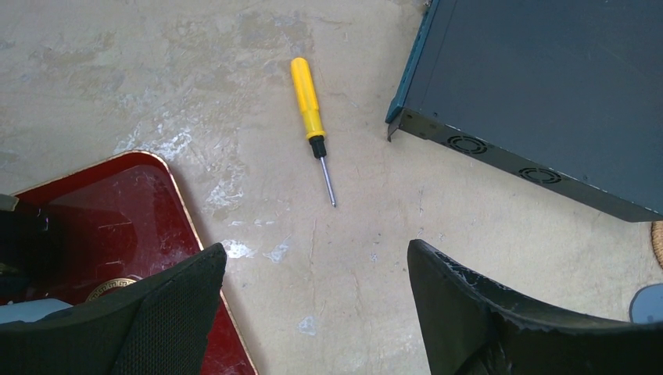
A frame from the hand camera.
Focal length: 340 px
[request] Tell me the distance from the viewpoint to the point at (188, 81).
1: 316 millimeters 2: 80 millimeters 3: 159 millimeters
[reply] 1: 316 millimeters
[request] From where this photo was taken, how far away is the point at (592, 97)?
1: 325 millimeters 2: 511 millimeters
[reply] 1: 325 millimeters
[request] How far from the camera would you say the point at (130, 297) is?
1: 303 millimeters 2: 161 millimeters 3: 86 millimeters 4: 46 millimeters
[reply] 3: 86 millimeters
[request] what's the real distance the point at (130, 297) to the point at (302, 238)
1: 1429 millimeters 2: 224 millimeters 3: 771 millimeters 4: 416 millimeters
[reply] 2: 224 millimeters
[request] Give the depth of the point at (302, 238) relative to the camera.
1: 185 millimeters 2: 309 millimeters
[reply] 2: 309 millimeters
